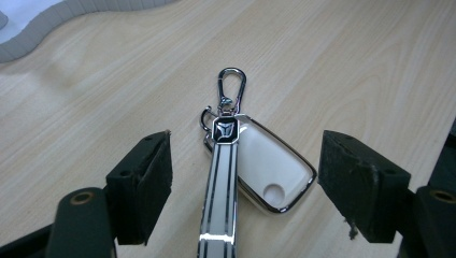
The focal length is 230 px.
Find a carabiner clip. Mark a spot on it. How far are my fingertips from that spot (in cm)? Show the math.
Where the fingertips would meet: at (249, 142), depth ~ 11.2 cm
Carabiner clip: at (228, 71), depth ~ 18.4 cm
Ahead = object depth - fingertip depth = 18.4 - 11.2 = 7.2 cm
Right of the fingertips ~ -0.9 cm
Down from the fingertips ~ -5.2 cm
Straight-line distance = sqrt(ahead**2 + right**2 + down**2) = sqrt(7.2**2 + (-0.9)**2 + (-5.2)**2) = 8.9 cm
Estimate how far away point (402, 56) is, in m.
0.202
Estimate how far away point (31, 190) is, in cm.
14.2
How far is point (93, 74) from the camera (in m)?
0.180
